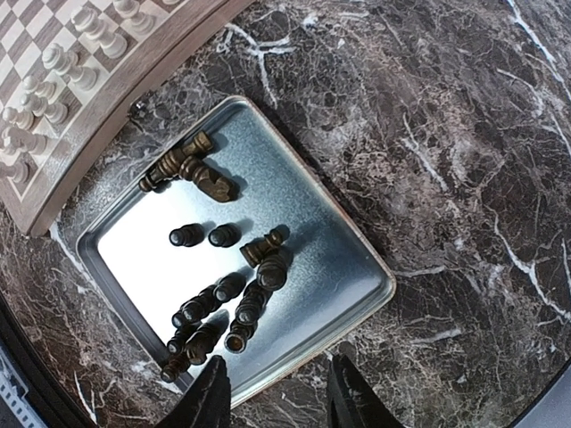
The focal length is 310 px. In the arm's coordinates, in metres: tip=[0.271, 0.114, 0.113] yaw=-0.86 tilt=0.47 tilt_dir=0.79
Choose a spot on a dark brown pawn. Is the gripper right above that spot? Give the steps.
Dark brown pawn: at (225, 235)
Going straight down, the gripper lands at: (285, 297)
Error right in the image ~ -0.037 m
Error up in the image ~ 0.041 m
Image right, in the arm's axes = (cos(yaw), sin(yaw)) = (cos(-0.86), sin(-0.86)) = (0.652, -0.758)
Image up, in the arm's axes = (-sin(yaw), cos(yaw)) = (0.758, 0.652)
Move = error right * image right + error up * image up = -0.037 * (0.652, -0.758) + 0.041 * (0.758, 0.652) = (0.007, 0.055) m
New position = tip + move = (0.271, 0.114) + (0.007, 0.055) = (0.278, 0.169) m
Distance to move = sqrt(0.007**2 + 0.055**2) = 0.055 m
Lined up (within 0.02 m)? 0.055 >= 0.02, so no
